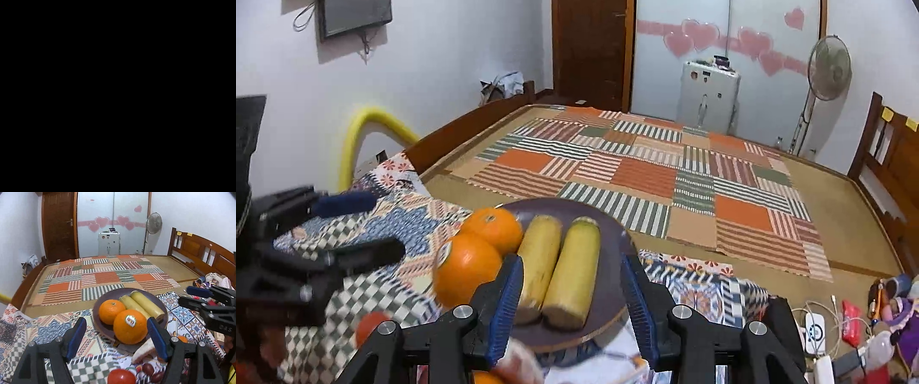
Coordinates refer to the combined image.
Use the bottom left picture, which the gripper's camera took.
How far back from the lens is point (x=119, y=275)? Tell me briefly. 859mm, roughly.
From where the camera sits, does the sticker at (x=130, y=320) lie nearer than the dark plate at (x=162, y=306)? Yep
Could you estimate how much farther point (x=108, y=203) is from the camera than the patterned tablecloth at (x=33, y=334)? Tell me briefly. 1299mm.
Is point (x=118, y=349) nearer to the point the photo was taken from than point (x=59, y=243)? Yep
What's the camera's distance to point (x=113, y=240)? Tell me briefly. Close to 1594mm.
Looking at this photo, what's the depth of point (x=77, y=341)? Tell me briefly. 79mm, roughly.
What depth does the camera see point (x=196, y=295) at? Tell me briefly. Roughly 161mm from the viewpoint.
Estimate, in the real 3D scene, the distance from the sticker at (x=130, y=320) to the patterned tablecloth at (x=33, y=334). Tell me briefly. About 262mm, straight-line.
